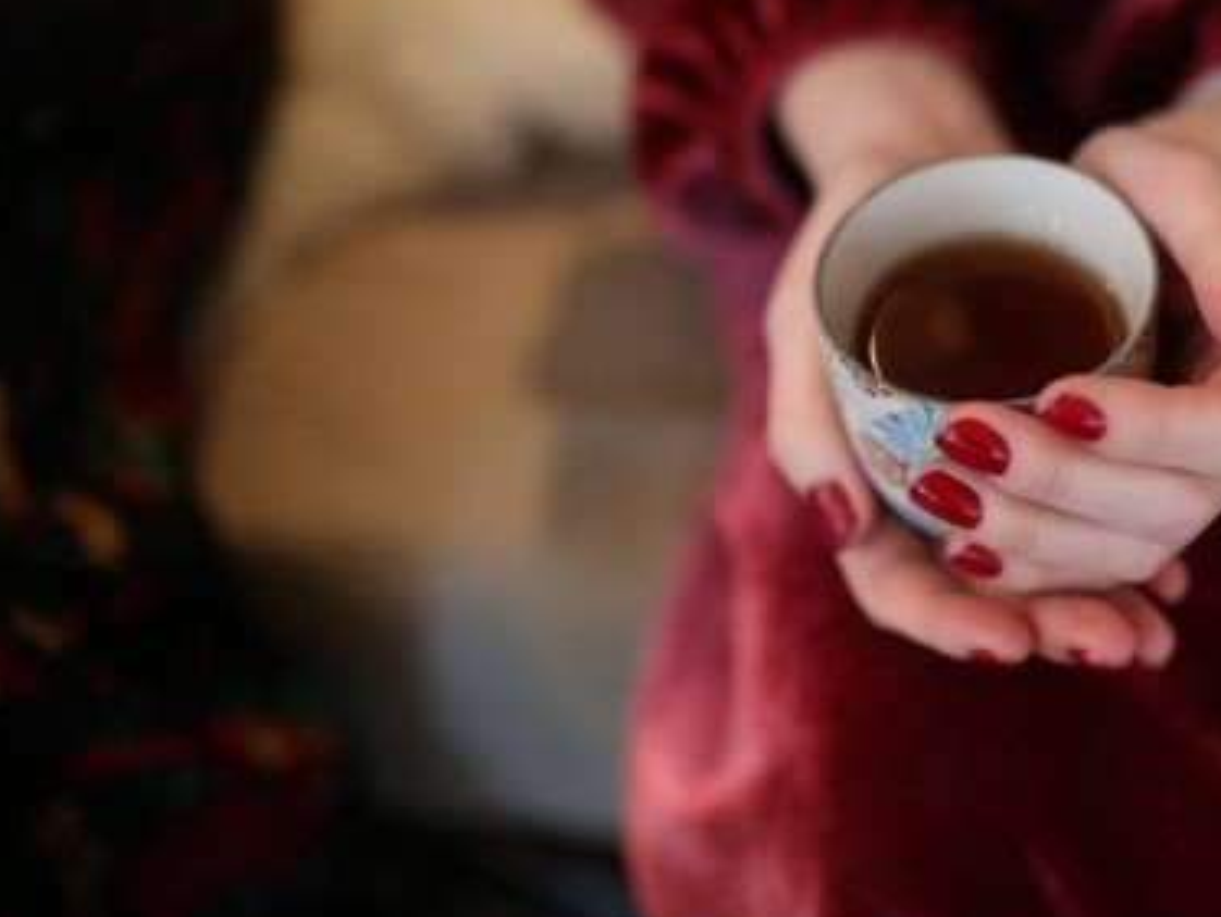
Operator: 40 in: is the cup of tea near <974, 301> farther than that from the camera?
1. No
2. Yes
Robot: 1
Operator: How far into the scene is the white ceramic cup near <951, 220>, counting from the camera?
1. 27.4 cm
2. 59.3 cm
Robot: 2
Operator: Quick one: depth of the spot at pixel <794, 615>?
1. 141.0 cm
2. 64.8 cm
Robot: 2
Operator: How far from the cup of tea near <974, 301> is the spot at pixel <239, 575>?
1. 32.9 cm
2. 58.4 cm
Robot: 1
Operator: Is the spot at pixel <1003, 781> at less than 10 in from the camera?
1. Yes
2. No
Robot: 2
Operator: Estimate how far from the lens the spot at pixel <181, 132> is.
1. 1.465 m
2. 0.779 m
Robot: 2
